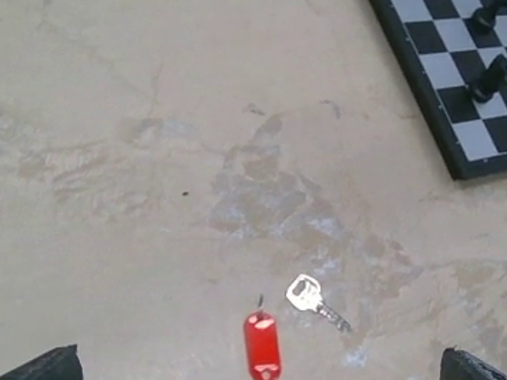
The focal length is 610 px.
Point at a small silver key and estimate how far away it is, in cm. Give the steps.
Pixel: (306, 288)
Endpoints: (293, 281), (345, 332)
Span in pixels = sqrt((345 - 293)^2 + (332 - 281)^2) = 73 px
Physical span: about 5.2 cm
Depth = focal length * physical span / span in pixels = 610 * 5.2 / 73 = 43.5 cm
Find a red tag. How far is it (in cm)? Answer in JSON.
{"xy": [259, 323], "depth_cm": 41.9}
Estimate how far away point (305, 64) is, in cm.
51.6
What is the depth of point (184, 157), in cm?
44.3
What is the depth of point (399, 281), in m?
0.47
